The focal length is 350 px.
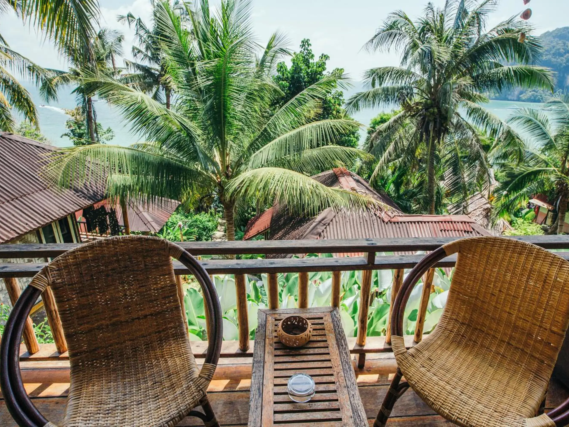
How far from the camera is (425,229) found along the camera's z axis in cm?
839

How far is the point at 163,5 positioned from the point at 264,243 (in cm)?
658

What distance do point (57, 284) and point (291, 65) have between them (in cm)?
1410

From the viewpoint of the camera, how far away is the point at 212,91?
19.5 feet

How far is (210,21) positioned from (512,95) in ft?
72.6

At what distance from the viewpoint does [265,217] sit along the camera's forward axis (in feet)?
38.8

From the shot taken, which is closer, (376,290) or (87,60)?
(376,290)

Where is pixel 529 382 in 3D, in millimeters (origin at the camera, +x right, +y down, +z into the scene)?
(810, 558, 1143)

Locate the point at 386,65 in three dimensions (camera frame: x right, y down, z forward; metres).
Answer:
(3.34, -4.84, 11.48)

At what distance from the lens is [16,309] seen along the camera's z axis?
42.1 inches

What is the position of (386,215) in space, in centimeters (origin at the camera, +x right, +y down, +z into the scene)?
(256, 6, 879)

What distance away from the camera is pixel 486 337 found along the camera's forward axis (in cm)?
130

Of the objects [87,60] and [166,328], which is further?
[87,60]

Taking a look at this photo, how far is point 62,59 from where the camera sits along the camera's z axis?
4866mm

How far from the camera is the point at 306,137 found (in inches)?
258

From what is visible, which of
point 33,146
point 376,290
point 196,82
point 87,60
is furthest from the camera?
point 33,146

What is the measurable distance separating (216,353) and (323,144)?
6992 mm

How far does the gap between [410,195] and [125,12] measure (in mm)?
20297

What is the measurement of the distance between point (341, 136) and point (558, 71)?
59.0 ft

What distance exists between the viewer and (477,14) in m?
10.6

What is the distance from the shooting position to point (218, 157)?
7.73 m

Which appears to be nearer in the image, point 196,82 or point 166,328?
point 166,328

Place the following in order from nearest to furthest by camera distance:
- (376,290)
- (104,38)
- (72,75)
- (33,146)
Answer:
1. (376,290)
2. (33,146)
3. (72,75)
4. (104,38)
